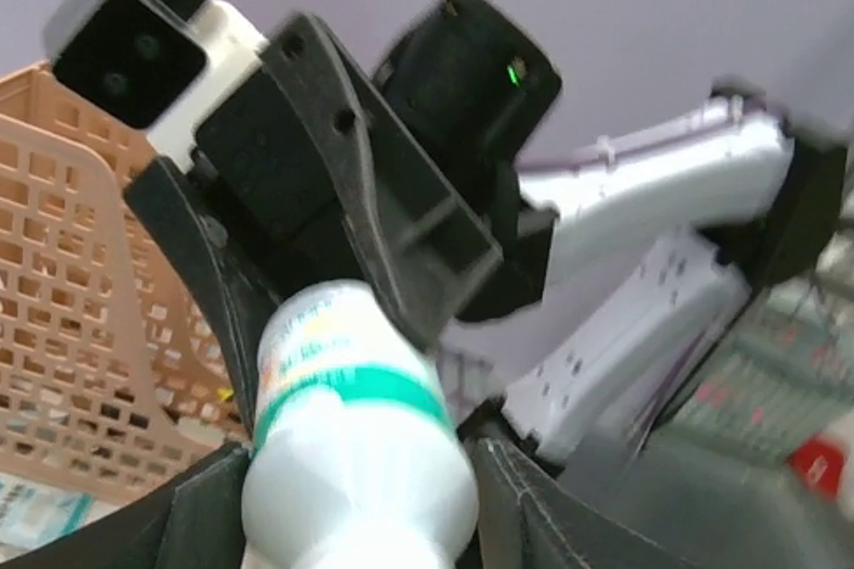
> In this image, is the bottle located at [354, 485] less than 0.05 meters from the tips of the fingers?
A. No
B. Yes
B
